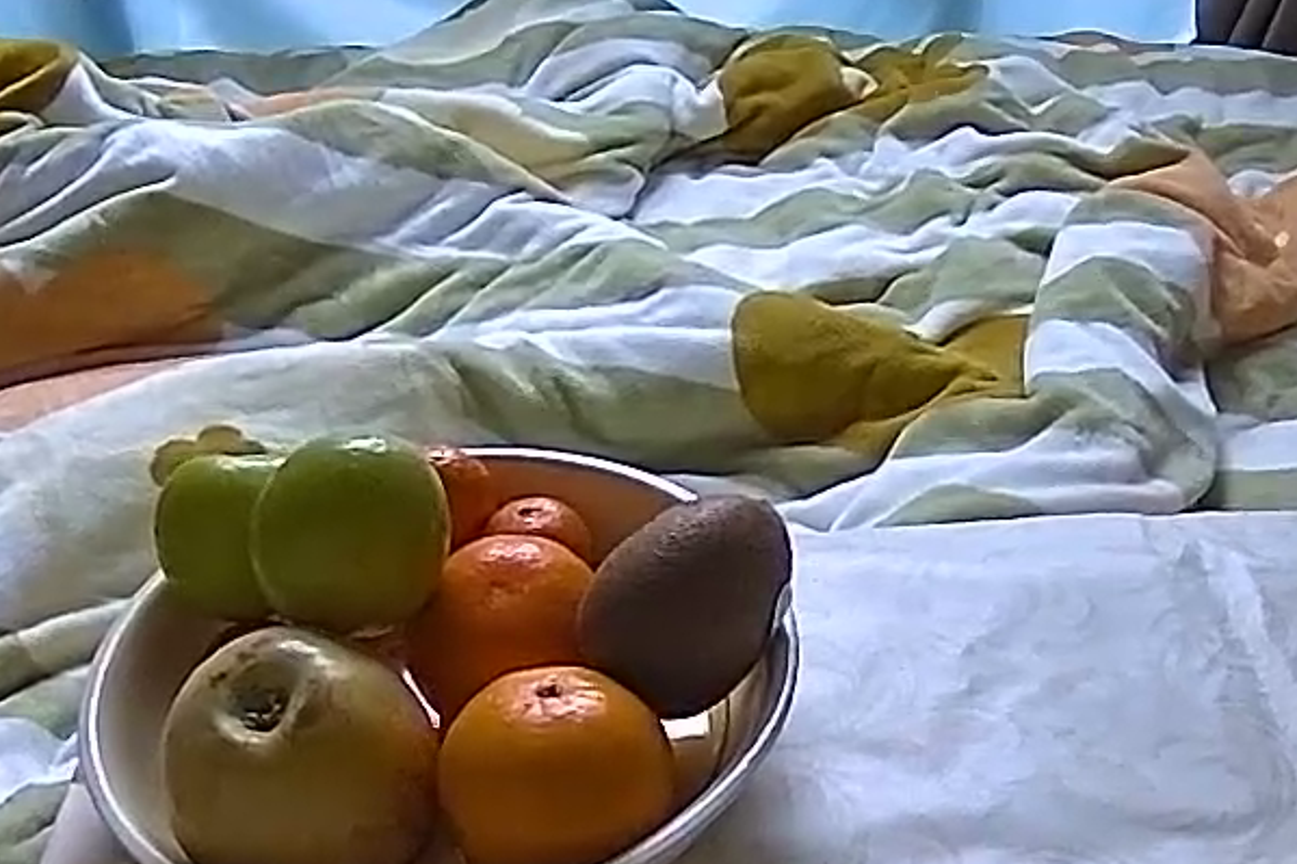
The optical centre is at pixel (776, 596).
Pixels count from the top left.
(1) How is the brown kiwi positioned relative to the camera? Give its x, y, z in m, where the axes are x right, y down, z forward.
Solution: [-0.019, -0.011, 0.396]
